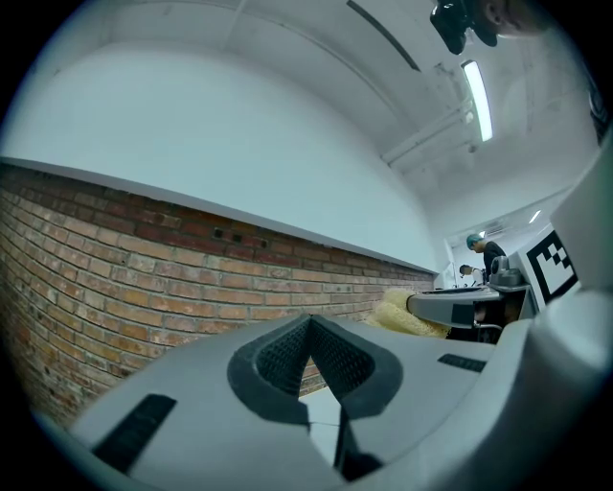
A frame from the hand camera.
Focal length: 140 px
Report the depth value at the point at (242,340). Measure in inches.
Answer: 2.5 inches
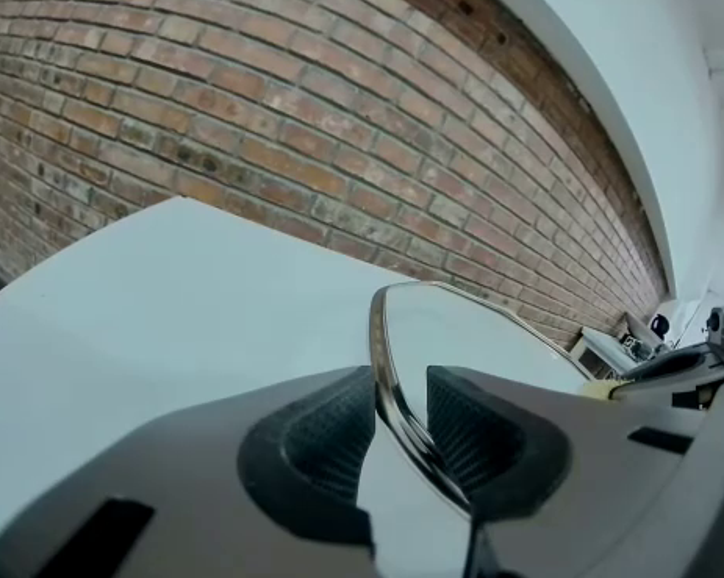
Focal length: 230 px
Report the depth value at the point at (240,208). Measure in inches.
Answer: 18.0 inches
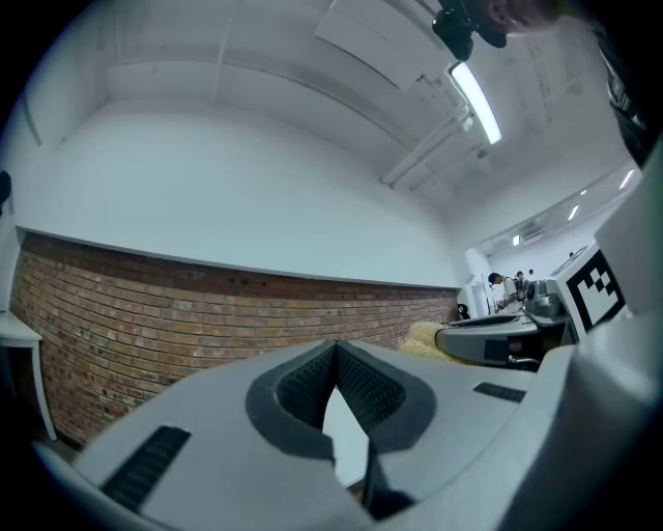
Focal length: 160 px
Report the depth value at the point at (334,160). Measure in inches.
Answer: 59.0 inches
